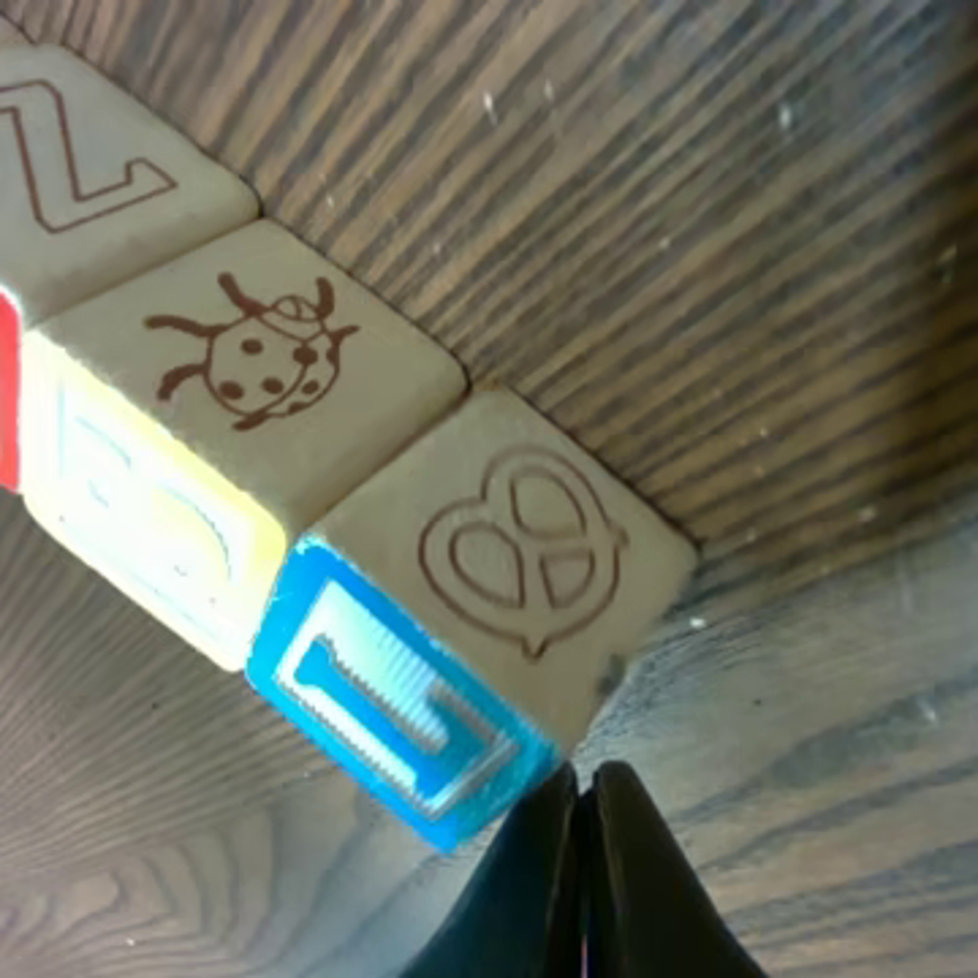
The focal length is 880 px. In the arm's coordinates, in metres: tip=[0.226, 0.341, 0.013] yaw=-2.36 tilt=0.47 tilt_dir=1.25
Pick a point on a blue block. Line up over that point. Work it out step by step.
Blue block: at (384, 713)
Where the gripper would land: (654, 660)
Error right in the image ~ -0.016 m
Error up in the image ~ 0.017 m (measured parallel to the ground, though from here the point appears below the landing spot)
Image right, in the arm's axes = (cos(yaw), sin(yaw)) = (cos(-2.36), sin(-2.36)) = (-0.710, -0.704)
Image up, in the arm's axes = (-sin(yaw), cos(yaw)) = (0.704, -0.710)
Move = error right * image right + error up * image up = -0.016 * (-0.710, -0.704) + 0.017 * (0.704, -0.710) = (0.023, -0.001) m
Goal = tip + move = (0.226, 0.341) + (0.023, -0.001) = (0.249, 0.340) m
Distance to move = sqrt(0.023**2 + (-0.001)**2) = 0.023 m
Lined up before the move (within 0.02 m)? 0.023 >= 0.02, so no
